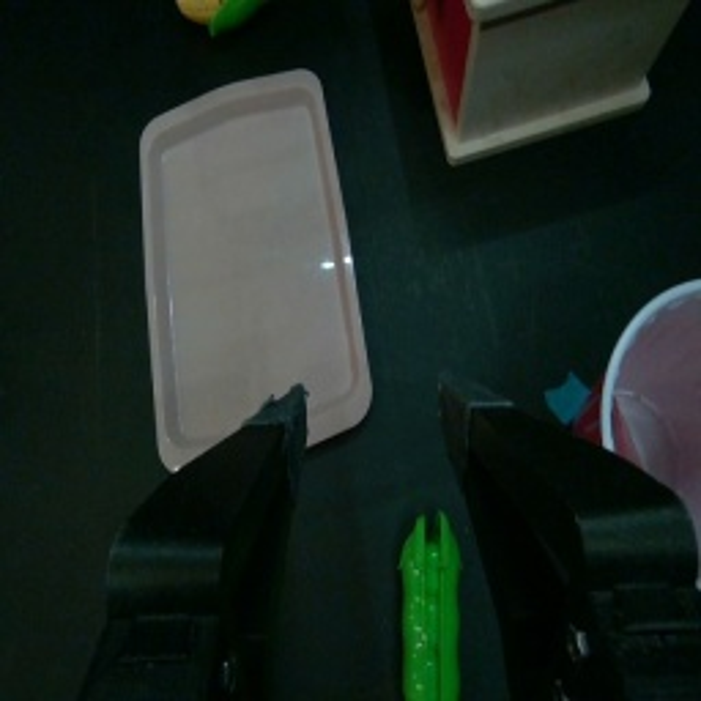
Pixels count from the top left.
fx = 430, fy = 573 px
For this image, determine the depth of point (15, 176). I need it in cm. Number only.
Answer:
33.7
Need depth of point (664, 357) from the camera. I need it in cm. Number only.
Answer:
22.0
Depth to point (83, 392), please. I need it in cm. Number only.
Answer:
28.9
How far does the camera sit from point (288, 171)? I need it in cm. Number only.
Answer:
31.6
